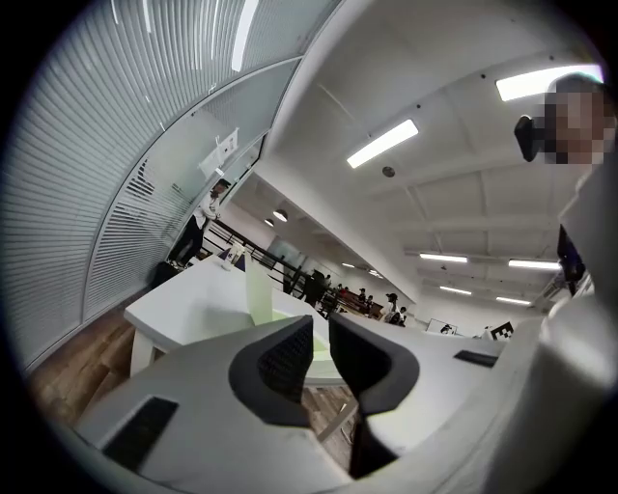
**What's the distance to the surface at (202, 190) from the camera position in m?**
1.22

**distance from camera to the surface at (189, 229) in m?**
1.62

**Where along the depth axis is the surface at (185, 250), counting from the camera in m?**
1.75

**Along the viewing direction, how far away is the surface at (312, 374) in m?**
0.35

**When you look at this photo, can you tell me which of the two, the surface at (238, 162) or the surface at (441, 238), is positioned farther away from the camera that took it?**
surface at (441, 238)

**Depth to the surface at (356, 141), please. Use m.**
2.35

